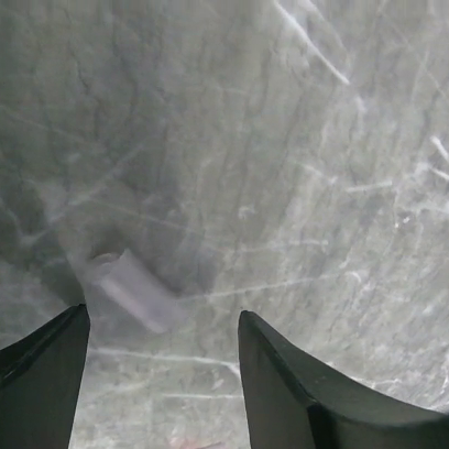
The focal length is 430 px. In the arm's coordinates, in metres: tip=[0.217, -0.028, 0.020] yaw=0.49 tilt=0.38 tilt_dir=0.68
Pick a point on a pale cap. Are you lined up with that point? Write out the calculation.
Pale cap: pixel (132, 289)
Going straight down, the gripper lands at: (151, 290)
Gap right in the image ≈ -0.006 m
Gap up in the image ≈ 0.003 m
Image right, in the arm's axes = (cos(yaw), sin(yaw)) = (cos(0.49), sin(0.49)) = (0.882, 0.471)
Image up, in the arm's axes = (-sin(yaw), cos(yaw)) = (-0.471, 0.882)
Move = gap right * image right + gap up * image up = -0.006 * (0.882, 0.471) + 0.003 * (-0.471, 0.882) = (-0.007, 0.000) m
Target = tip + move = (0.217, -0.028) + (-0.007, 0.000) = (0.210, -0.028) m
Length of the move = sqrt((-0.007)^2 + 0.000^2) = 0.007 m
Lined up (within 0.02 m)? 0.007 < 0.02, so yes
